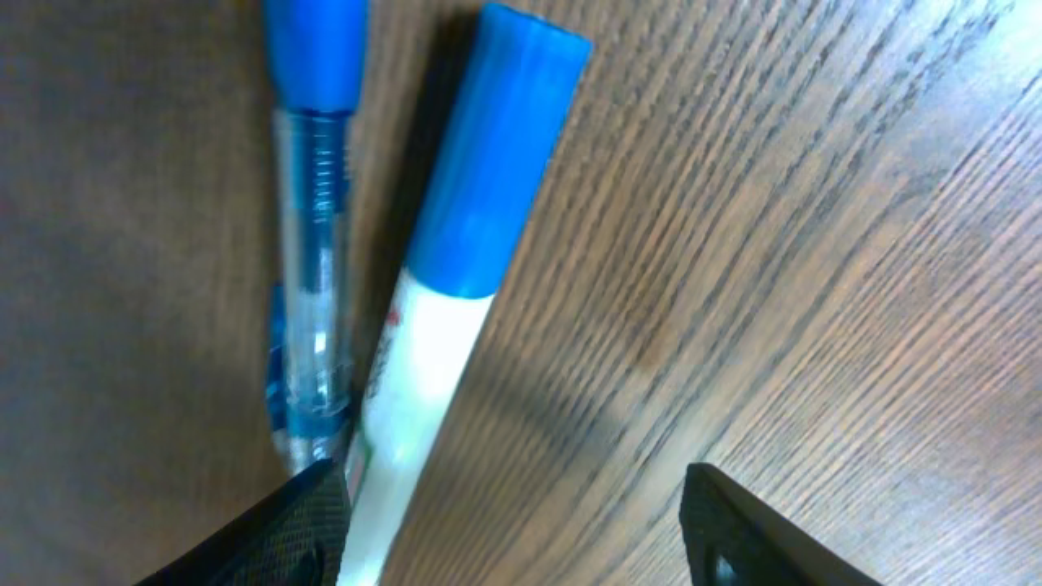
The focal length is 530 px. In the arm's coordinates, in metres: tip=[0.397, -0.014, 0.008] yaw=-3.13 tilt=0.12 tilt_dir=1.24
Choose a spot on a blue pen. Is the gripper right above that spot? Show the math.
Blue pen: pixel (316, 26)
Where the gripper would land: (519, 413)
Error right in the picture ≈ -0.025 m
Error up in the picture ≈ 0.073 m
Picture right, in the arm's axes = (cos(yaw), sin(yaw)) = (cos(-3.13), sin(-3.13)) = (-1.000, -0.012)
Picture up, in the arm's axes = (-sin(yaw), cos(yaw)) = (0.012, -1.000)
Move = error right · picture right + error up · picture up = -0.025 · (-1.000, -0.012) + 0.073 · (0.012, -1.000) = (0.026, -0.073) m
Target = tip + move = (0.397, -0.014) + (0.026, -0.073) = (0.423, -0.087) m
Distance to move = √(0.026² + (-0.073)²) = 0.077 m
Lined up (within 0.02 m)? 0.077 ≥ 0.02, so no
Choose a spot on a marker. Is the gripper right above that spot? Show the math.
Marker: pixel (529, 56)
Where the gripper would land: (519, 413)
Error right in the picture ≈ 0.002 m
Error up in the picture ≈ 0.070 m
Picture right, in the arm's axes = (cos(yaw), sin(yaw)) = (cos(-3.13), sin(-3.13)) = (-1.000, -0.012)
Picture up, in the arm's axes = (-sin(yaw), cos(yaw)) = (0.012, -1.000)
Move = error right · picture right + error up · picture up = 0.002 · (-1.000, -0.012) + 0.070 · (0.012, -1.000) = (-0.001, -0.070) m
Target = tip + move = (0.397, -0.014) + (-0.001, -0.070) = (0.396, -0.084) m
Distance to move = √((-0.001)² + (-0.070)²) = 0.070 m
Lined up (within 0.02 m)? 0.070 ≥ 0.02, so no
